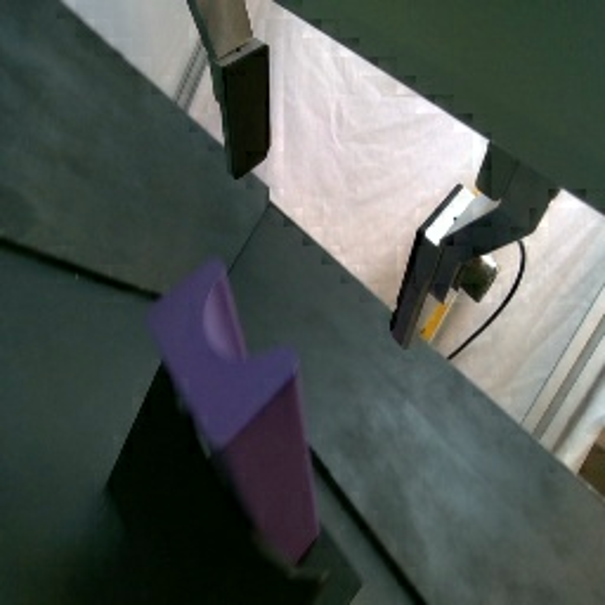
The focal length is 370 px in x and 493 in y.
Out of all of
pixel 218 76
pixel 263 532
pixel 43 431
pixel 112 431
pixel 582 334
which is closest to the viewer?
pixel 218 76

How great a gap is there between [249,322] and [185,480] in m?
0.319

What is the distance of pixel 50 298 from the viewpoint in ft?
1.015

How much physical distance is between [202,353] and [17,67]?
1.131ft

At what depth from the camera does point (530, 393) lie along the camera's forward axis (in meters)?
0.499

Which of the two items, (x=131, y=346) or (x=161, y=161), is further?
(x=161, y=161)

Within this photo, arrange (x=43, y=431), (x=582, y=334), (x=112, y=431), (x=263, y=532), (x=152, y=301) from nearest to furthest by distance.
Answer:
(x=263, y=532), (x=43, y=431), (x=112, y=431), (x=152, y=301), (x=582, y=334)

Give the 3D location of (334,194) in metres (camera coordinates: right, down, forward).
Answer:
(0.074, -0.157, 0.701)

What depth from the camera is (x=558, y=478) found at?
1.260 feet

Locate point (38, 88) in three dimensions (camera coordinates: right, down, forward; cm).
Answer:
(-24.4, -15.5, 34.8)

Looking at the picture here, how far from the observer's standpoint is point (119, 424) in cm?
25.4

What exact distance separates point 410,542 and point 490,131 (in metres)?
0.345

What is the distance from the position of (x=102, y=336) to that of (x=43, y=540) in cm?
16.9

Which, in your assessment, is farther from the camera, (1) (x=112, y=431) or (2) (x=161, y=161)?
(2) (x=161, y=161)

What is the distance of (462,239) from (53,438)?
0.227 metres

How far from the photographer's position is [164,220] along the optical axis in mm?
457

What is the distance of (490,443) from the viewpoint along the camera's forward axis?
40.5 cm

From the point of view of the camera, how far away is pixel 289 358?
0.131 metres

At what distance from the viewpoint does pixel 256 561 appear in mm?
155

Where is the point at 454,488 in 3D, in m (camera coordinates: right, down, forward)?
(0.163, 0.140, 0.375)

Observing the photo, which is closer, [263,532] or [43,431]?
[263,532]

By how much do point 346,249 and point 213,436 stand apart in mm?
563

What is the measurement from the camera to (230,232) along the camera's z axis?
22.02 inches
